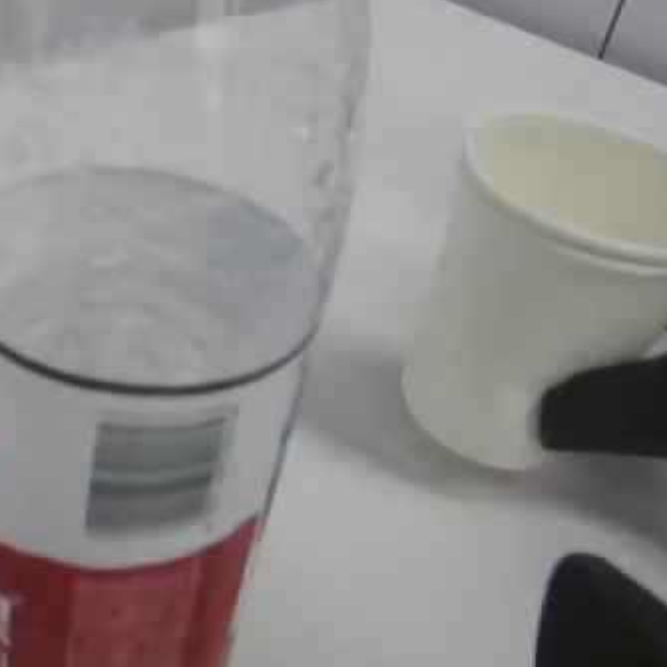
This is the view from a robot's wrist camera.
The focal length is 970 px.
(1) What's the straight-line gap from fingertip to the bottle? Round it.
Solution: 5 centimeters.
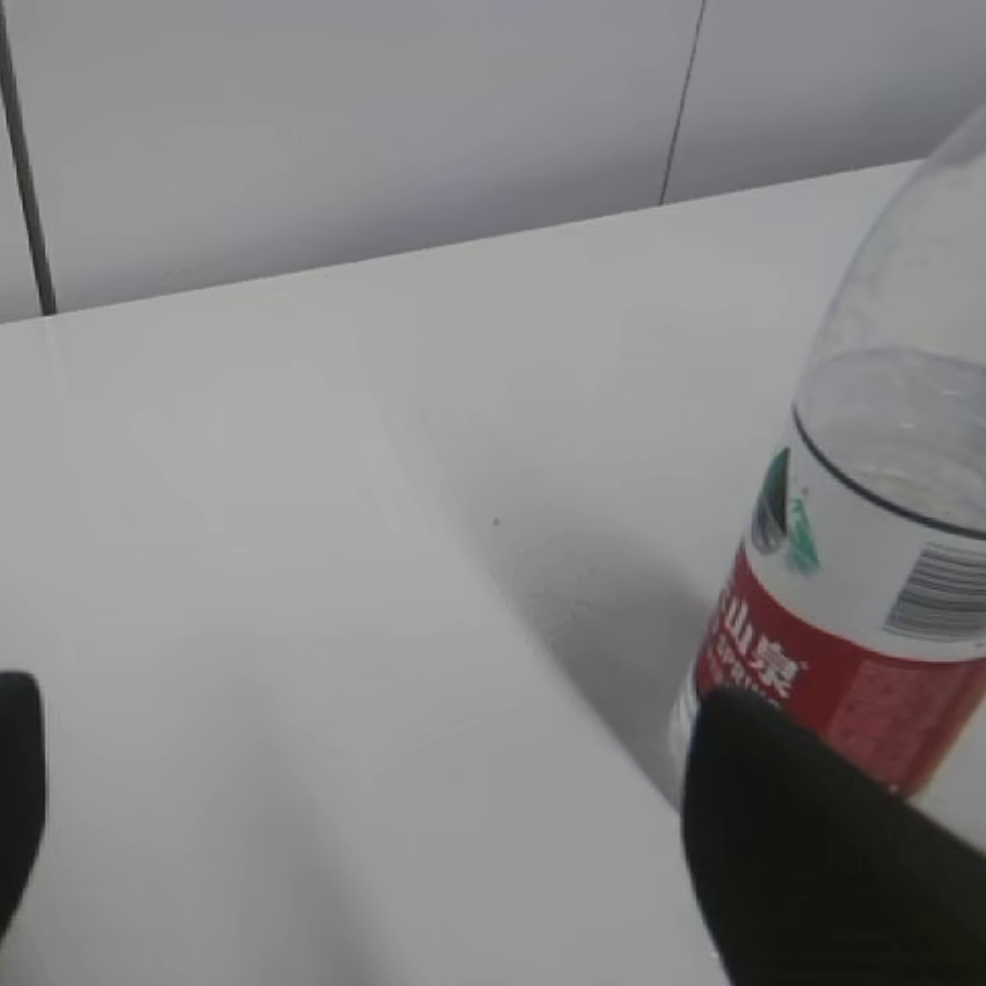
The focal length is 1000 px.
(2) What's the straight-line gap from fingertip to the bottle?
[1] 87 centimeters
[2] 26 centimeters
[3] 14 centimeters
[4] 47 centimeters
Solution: 3
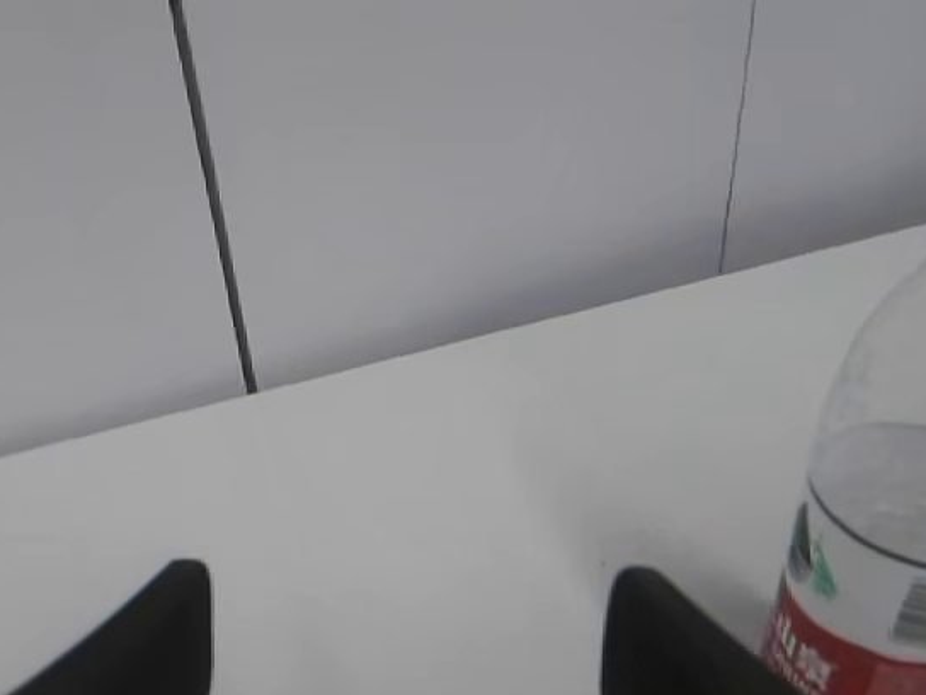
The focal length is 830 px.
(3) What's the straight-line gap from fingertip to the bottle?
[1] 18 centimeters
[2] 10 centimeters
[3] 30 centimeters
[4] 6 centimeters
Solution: 1
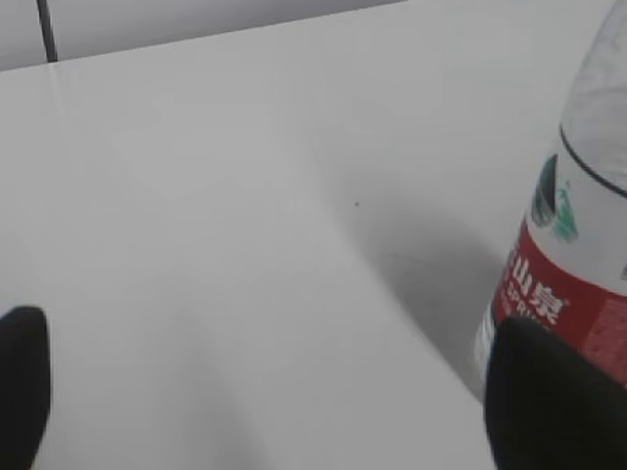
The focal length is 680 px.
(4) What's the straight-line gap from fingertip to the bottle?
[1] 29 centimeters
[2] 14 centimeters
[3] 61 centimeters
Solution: 2
